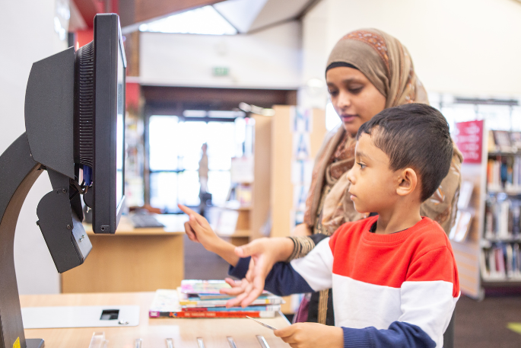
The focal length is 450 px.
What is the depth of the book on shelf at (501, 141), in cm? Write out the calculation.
Edge pixels: (500, 130), (505, 152)
Physical size ≈ 22.5 cm
Size in pixels = √((505 - 500)² + (152 - 130)²) = 23 px
Distance = focal length · physical size / size in pixels = 450 · 22.5 / 23 = 440.2 cm
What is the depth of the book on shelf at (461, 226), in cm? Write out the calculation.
Edge pixels: (467, 211), (455, 241)
Physical size ≈ 32.0 cm
Size in pixels = √((467 - 455)² + (241 - 211)²) = 32 px
Distance = focal length · physical size / size in pixels = 450 · 32.0 / 32 = 450.0 cm
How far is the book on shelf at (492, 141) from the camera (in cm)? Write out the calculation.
Edge pixels: (490, 130), (492, 152)
Physical size ≈ 22.6 cm
Size in pixels = √((492 - 490)² + (152 - 130)²) = 22 px
Distance = focal length · physical size / size in pixels = 450 · 22.6 / 22 = 462.3 cm
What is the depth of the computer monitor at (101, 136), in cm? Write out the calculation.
Edge pixels: (101, 13), (105, 233)
Physical size ≈ 35.6 cm
Size in pixels = √((105 - 101)² + (233 - 13)²) = 220 px
Distance = focal length · physical size / size in pixels = 450 · 35.6 / 220 = 72.8 cm
